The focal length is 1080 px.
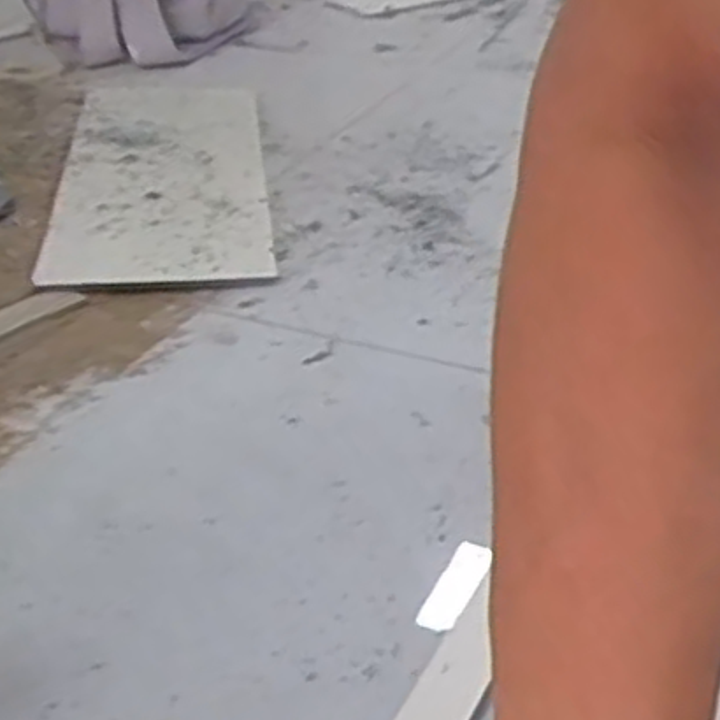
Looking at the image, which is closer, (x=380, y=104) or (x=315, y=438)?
(x=315, y=438)

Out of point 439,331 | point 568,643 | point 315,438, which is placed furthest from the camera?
point 439,331

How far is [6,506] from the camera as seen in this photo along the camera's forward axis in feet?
2.545

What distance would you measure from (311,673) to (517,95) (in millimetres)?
1032

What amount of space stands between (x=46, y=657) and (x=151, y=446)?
212mm

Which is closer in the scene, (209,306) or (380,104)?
(209,306)

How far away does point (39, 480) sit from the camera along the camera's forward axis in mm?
803

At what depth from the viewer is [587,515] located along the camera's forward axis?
0.246 meters

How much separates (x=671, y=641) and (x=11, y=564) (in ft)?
1.876

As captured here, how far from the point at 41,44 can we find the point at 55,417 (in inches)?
33.72

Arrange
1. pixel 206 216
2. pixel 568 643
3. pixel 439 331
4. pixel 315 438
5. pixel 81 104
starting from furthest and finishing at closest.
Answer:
pixel 81 104
pixel 206 216
pixel 439 331
pixel 315 438
pixel 568 643

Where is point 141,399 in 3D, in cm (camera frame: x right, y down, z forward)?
(-17.7, 3.2, 89.6)

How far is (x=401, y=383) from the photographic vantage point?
2.993 ft

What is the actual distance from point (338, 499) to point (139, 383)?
0.218 m

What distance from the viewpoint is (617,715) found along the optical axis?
24.1 cm

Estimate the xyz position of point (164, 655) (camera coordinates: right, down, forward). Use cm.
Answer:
(-11.8, 17.9, 67.2)

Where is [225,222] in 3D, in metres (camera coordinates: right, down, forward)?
(-0.138, -0.143, 1.127)

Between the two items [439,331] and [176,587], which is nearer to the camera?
[176,587]

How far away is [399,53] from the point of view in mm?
1639

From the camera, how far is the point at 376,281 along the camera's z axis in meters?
1.064

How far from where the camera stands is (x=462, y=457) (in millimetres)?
823

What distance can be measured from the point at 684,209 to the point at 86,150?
1077mm

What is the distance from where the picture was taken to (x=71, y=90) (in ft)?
4.599
